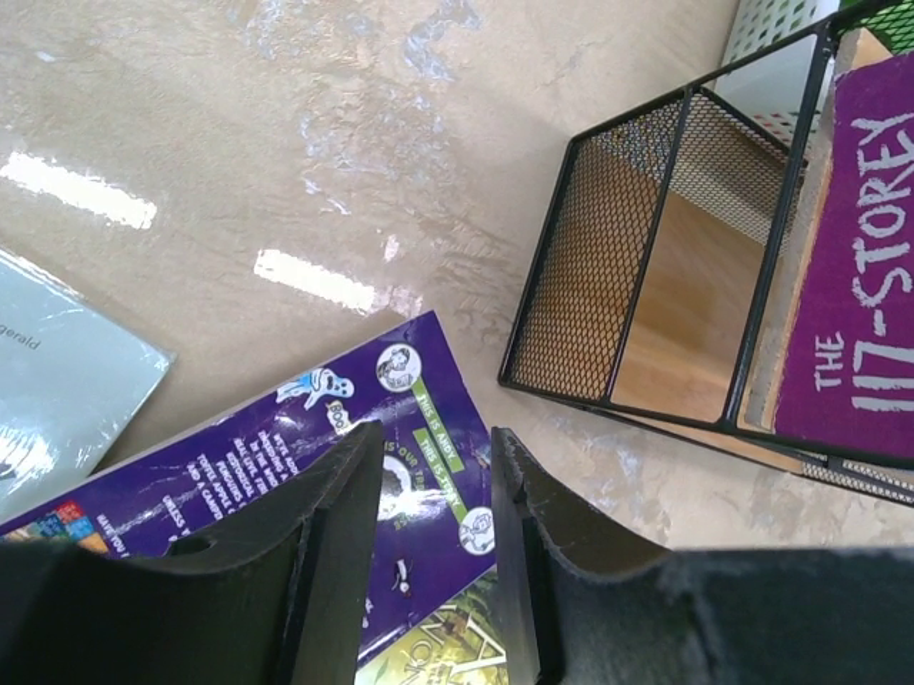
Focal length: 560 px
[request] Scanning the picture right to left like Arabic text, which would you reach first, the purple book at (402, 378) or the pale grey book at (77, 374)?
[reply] the purple book
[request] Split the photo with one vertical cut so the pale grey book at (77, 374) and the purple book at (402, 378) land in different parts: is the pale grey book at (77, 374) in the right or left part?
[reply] left
